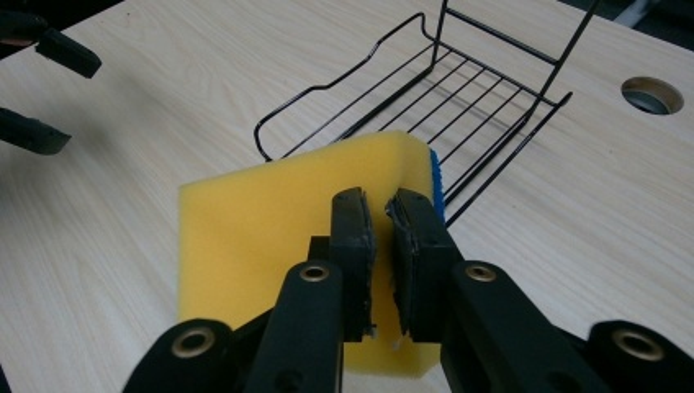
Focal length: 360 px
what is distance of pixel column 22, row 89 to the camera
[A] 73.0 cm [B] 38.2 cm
B
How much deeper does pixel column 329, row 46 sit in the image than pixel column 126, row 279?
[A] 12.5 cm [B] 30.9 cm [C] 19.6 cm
A
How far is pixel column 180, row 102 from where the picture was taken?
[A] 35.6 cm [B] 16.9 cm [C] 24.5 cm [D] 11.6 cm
A
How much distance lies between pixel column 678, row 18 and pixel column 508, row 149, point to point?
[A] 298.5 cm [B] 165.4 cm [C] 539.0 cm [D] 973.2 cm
B
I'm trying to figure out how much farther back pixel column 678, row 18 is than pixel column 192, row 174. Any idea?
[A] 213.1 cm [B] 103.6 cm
B
